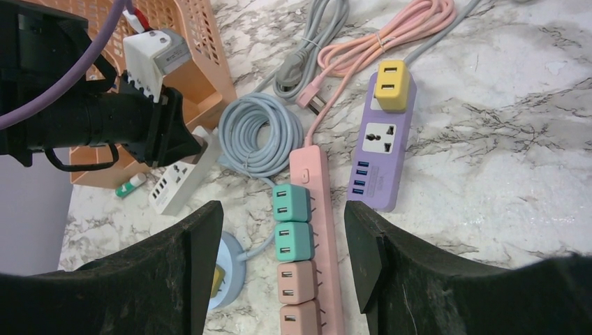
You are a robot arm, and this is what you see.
**Question:** If the yellow plug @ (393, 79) tows the white power strip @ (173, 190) behind it, which way is the pair heading in the image, left or right?
**Answer:** right

**Question:** Would pushing the yellow plug to the left, as seen from the camera, move it toward the white power strip?
**Answer:** yes

**Question:** In a camera coordinate system whose z axis points into the scene, would the yellow plug sit at a lower z than the white power strip?
**Answer:** yes

**Question:** If this picture were rotated 90 degrees clockwise, which of the yellow plug or the white power strip would be further left?
**Answer:** the white power strip

